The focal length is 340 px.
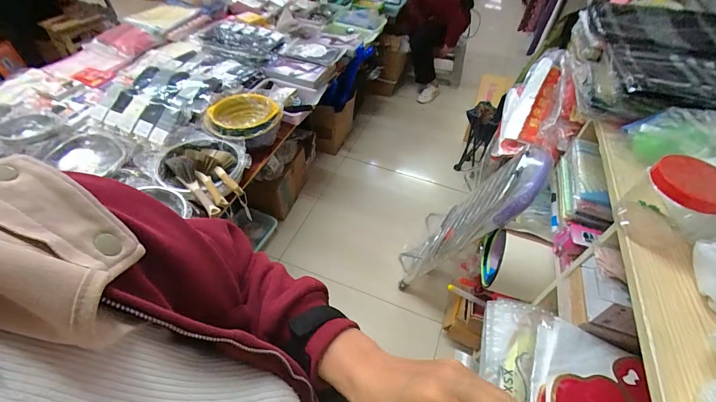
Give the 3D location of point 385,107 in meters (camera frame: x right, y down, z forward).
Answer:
(0.225, -0.770, 2.780)

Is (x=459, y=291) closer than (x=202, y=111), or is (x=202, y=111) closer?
(x=459, y=291)

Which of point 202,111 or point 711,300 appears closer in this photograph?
point 711,300

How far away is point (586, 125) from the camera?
0.907 meters

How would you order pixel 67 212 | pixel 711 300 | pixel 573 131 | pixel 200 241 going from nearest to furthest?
pixel 67 212 → pixel 200 241 → pixel 711 300 → pixel 573 131

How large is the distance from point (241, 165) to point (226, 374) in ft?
3.604

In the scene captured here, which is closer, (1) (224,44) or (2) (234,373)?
(2) (234,373)

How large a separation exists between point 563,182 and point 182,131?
1.360 metres

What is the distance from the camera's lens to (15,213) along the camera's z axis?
0.171m

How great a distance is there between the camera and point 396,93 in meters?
2.663

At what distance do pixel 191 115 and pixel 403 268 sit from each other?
1118mm

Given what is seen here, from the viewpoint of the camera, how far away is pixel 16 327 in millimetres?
144

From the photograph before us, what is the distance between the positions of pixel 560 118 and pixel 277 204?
1285mm

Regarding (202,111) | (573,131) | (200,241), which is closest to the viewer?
(200,241)

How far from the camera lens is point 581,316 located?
668 mm

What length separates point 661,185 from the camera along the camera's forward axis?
514 millimetres

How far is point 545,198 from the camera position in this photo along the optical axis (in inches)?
42.06

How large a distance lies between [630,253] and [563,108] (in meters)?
0.594

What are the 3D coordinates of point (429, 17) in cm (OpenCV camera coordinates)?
(50.7, -129.7, 237.9)

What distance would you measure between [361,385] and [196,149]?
128.1cm

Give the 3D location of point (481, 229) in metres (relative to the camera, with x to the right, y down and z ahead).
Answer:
(0.379, 0.088, 1.032)

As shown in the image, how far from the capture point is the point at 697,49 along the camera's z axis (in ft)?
2.904

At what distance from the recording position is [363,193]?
1891mm
